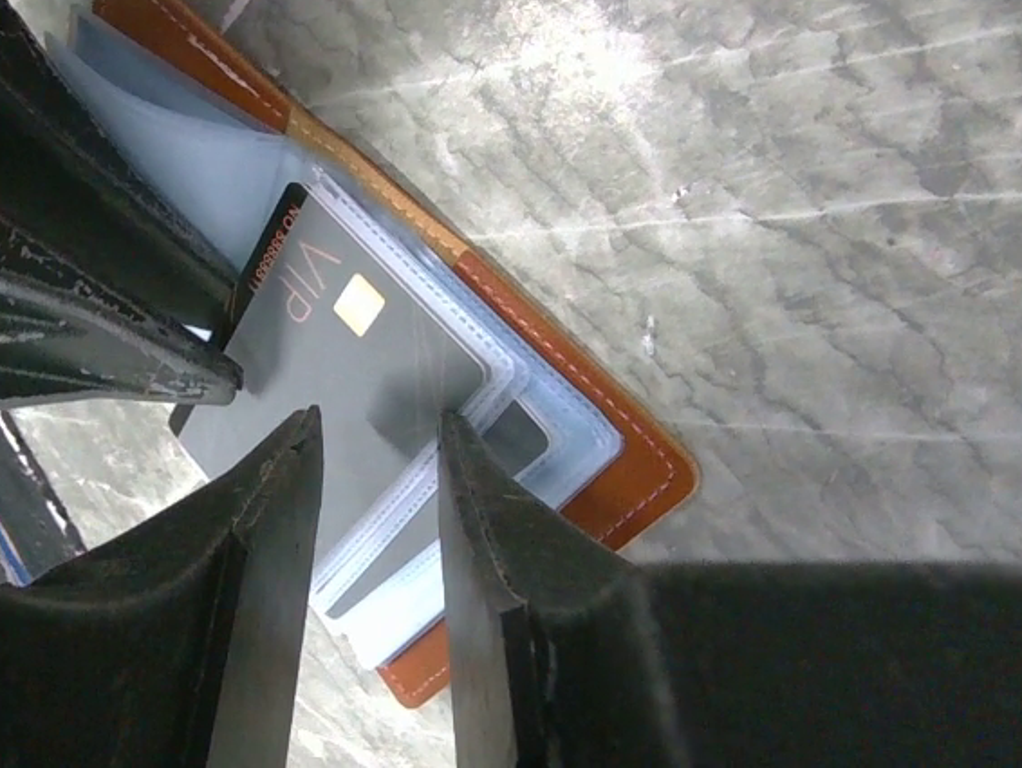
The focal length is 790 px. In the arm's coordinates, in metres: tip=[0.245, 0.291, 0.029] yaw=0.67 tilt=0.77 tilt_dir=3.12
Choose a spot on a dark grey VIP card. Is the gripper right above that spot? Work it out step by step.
Dark grey VIP card: pixel (342, 344)
Going straight down, the gripper lands at: (414, 403)
Error right in the image ≈ -0.017 m
Error up in the image ≈ 0.009 m
Image right, in the arm's axes = (cos(yaw), sin(yaw)) = (cos(0.67), sin(0.67)) = (0.784, 0.621)
Image up, in the arm's axes = (-sin(yaw), cos(yaw)) = (-0.621, 0.784)
Move = error right × image right + error up × image up = -0.017 × (0.784, 0.621) + 0.009 × (-0.621, 0.784) = (-0.019, -0.004) m
Target = tip + move = (0.245, 0.291) + (-0.019, -0.004) = (0.226, 0.287) m
Length of the move = √((-0.019)² + (-0.004)²) = 0.019 m
Lined up (within 0.02 m)? 0.019 < 0.02, so yes
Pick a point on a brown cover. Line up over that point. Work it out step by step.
Brown cover: pixel (643, 483)
Going straight down, the gripper lands at: (414, 403)
Error right in the image ≈ 0.045 m
Error up in the image ≈ -0.004 m
Image right, in the arm's axes = (cos(yaw), sin(yaw)) = (cos(0.67), sin(0.67)) = (0.784, 0.621)
Image up, in the arm's axes = (-sin(yaw), cos(yaw)) = (-0.621, 0.784)
Move = error right × image right + error up × image up = 0.045 × (0.784, 0.621) + (-0.004) × (-0.621, 0.784) = (0.038, 0.025) m
Target = tip + move = (0.245, 0.291) + (0.038, 0.025) = (0.283, 0.316) m
Length of the move = √(0.038² + 0.025²) = 0.045 m
Lined up before the move (within 0.02 m)? 0.045 ≥ 0.02, so no
